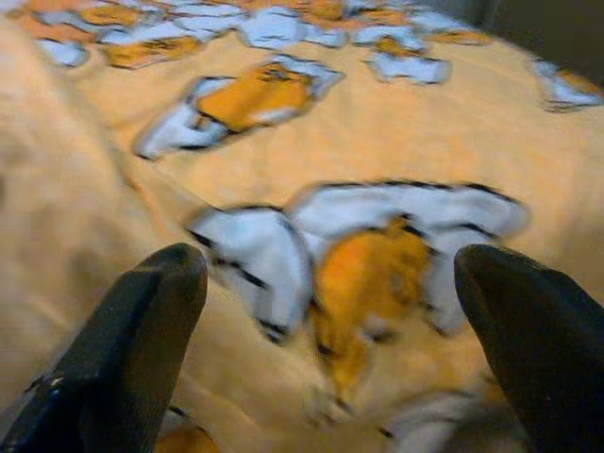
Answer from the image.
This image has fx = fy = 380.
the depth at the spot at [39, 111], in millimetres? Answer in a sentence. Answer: Measured from the camera, the spot at [39, 111] is 241 mm away.
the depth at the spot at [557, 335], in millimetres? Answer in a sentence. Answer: Measured from the camera, the spot at [557, 335] is 67 mm away.
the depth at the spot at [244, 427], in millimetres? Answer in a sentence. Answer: Measured from the camera, the spot at [244, 427] is 298 mm away.
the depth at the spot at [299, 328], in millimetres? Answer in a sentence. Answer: Measured from the camera, the spot at [299, 328] is 297 mm away.
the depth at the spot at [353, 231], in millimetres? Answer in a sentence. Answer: Measured from the camera, the spot at [353, 231] is 322 mm away.
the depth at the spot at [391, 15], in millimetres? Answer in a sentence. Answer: Measured from the camera, the spot at [391, 15] is 764 mm away.
